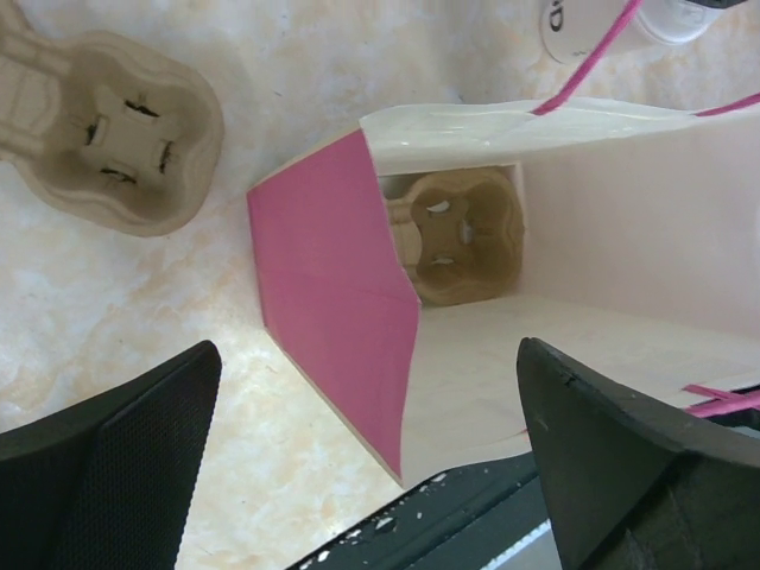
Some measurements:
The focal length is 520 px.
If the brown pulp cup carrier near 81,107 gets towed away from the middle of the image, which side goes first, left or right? left
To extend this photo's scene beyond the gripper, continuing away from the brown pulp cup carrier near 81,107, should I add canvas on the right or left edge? right
